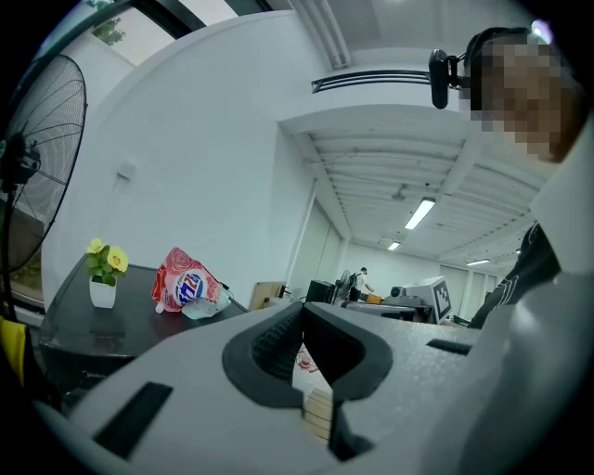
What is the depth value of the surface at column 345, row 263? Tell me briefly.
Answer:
Maybe 4.96 metres.
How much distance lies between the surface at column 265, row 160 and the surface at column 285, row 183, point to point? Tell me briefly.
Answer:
Around 0.40 metres, point to point.
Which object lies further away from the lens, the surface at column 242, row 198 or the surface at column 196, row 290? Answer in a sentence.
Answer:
I think the surface at column 242, row 198.
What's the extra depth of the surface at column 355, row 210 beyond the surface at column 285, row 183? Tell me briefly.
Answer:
About 1.81 metres.
